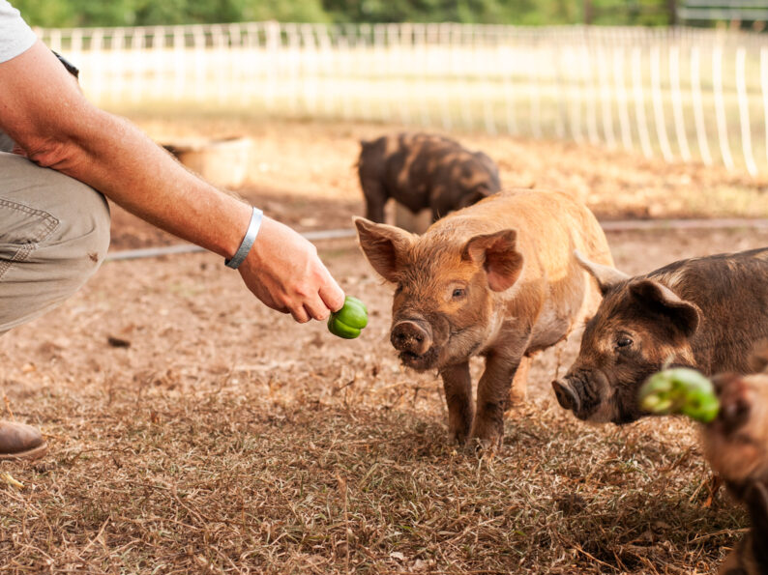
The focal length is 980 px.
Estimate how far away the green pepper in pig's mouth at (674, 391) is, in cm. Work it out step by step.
Endpoints: (639, 389), (720, 404)
Physical size: about 13.4 cm
Size in the image = sqrt((720 - 639)^2 + (404 - 389)^2) = 82 px
Depth = focal length * physical size / size in the image = 980 * 13.4 / 82 = 160.1 cm
